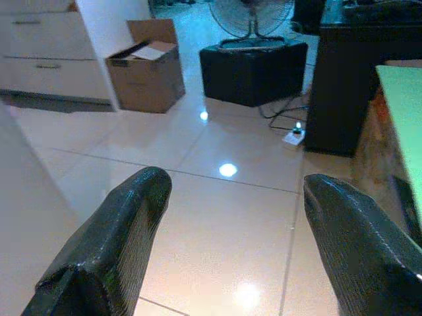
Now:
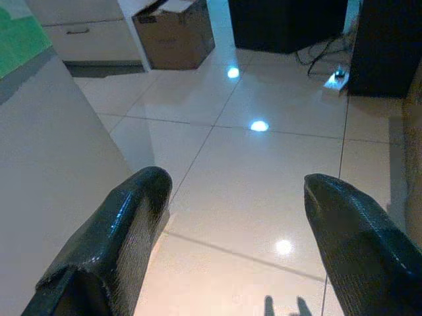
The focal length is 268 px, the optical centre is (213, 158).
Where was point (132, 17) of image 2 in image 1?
[105, 59]
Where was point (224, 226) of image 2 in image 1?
[178, 279]
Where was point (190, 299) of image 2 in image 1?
out of view
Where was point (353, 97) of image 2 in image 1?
[308, 152]
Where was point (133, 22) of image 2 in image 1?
[106, 63]
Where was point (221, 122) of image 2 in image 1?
[184, 168]
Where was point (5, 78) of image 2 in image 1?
out of view
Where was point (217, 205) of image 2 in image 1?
[173, 255]
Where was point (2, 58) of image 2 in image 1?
out of view
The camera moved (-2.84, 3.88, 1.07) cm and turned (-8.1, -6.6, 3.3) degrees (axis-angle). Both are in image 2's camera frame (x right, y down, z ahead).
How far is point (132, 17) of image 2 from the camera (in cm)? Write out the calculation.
Same point in image 1: (105, 59)
Lens distortion: small
Without the rotation = (105, 59) rotated by (8.1, 6.6, -3.3) degrees = (127, 24)
Disparity in y = 24 − 17 = 7 px, too small to triangulate
Depth ≈ 143.5 cm
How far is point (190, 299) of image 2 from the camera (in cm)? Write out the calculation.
Same point in image 1: out of view, so can't triangulate
Depth ≈ 73.8 cm
